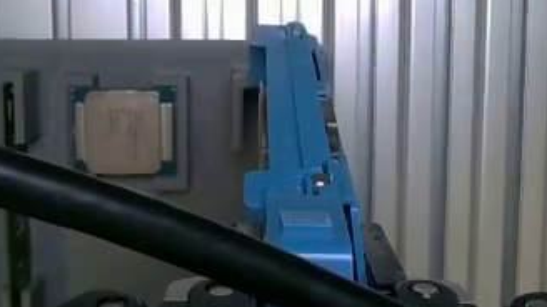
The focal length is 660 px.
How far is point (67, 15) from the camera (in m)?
0.342
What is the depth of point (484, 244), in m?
0.353
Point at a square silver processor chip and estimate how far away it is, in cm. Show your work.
Location: (117, 120)
Edges: (75, 132), (160, 132)
Size in pixels = 160 − 75 = 85 px
True size ≈ 4.3 cm
Distance from the camera = focal length × true size / size in pixels = 660 × 4.3 / 85 = 33.4 cm
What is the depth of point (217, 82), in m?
0.337
